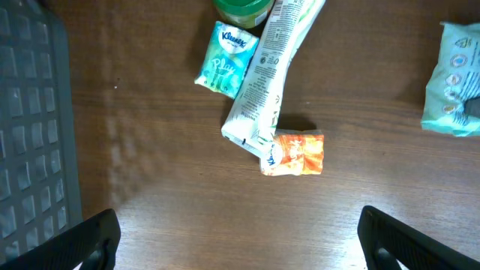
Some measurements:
<question>If the camera pans left, does the blue-green Kleenex pack located at 448,117 leave the frame later or earlier than whatever is at the centre right now?</question>
<answer>earlier</answer>
<question>Which one, the blue-green Kleenex pack located at 448,117 or the green-lidded jar, is not the rightmost of the two?</question>
<answer>the green-lidded jar</answer>
<question>Sorting by position in the frame with the highest in the image listed first, which of the white tube or the teal tissue pack located at 232,46 comes first?</question>
<answer>the teal tissue pack</answer>
